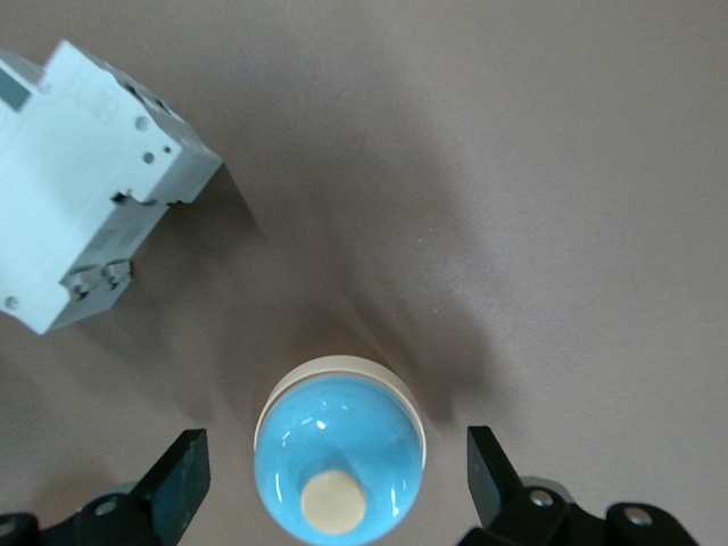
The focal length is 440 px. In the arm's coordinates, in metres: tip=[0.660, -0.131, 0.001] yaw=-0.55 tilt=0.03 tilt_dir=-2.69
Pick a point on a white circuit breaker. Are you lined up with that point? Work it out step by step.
White circuit breaker: pixel (97, 154)
Spot straight below the gripper: (337, 435)
Offset right in the picture ≈ -0.064 m
Offset up in the picture ≈ 0.100 m
Picture right, in the arm's axes = (cos(yaw), sin(yaw)) = (cos(-0.55), sin(-0.55)) = (0.853, -0.523)
Picture up, in the arm's axes = (-sin(yaw), cos(yaw)) = (0.523, 0.853)
Move = offset right × picture right + offset up × picture up = -0.064 × (0.853, -0.523) + 0.100 × (0.523, 0.853) = (-0.002, 0.119) m
New position = tip + move = (0.660, -0.131) + (-0.002, 0.119) = (0.658, -0.012) m
Length of the move = √((-0.002)² + 0.119²) = 0.119 m
Lined up (within 0.02 m)? 0.119 ≥ 0.02, so no
